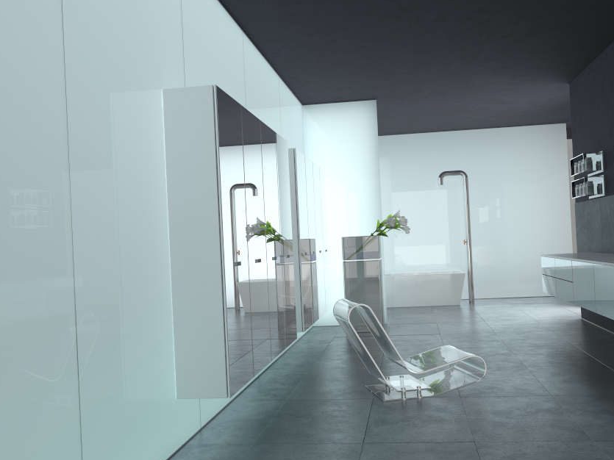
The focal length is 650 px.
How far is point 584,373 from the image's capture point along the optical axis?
20.9 feet

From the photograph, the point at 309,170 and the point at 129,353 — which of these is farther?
the point at 309,170

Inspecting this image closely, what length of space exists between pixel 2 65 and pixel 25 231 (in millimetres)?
721

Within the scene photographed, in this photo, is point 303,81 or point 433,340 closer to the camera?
point 433,340

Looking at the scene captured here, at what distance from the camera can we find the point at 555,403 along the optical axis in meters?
5.33

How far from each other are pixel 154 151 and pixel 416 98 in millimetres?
7311

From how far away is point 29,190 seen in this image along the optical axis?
2.99 metres

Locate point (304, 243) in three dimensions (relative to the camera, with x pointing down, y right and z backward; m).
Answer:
(0.17, -0.04, -8.11)

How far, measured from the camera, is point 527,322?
1024 centimetres

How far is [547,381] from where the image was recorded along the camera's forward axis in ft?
20.0

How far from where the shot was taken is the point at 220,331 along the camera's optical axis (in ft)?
15.1

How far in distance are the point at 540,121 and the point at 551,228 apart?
91.5 inches

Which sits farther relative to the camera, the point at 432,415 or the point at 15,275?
the point at 432,415

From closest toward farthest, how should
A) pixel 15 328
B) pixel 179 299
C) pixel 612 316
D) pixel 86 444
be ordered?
1. pixel 15 328
2. pixel 86 444
3. pixel 179 299
4. pixel 612 316

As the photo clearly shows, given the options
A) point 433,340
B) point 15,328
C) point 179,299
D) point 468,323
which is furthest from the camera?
point 468,323

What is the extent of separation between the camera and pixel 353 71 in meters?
9.11

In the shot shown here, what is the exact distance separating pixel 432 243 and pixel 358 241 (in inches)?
189

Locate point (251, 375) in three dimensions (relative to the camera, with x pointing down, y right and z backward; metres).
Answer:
(1.15, -0.44, -5.19)

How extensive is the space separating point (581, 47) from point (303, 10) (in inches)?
157

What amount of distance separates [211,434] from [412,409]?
1654 millimetres

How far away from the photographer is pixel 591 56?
8.82 meters

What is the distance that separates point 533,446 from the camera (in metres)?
4.27

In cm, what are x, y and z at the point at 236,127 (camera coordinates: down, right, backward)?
(-80, -55, -513)
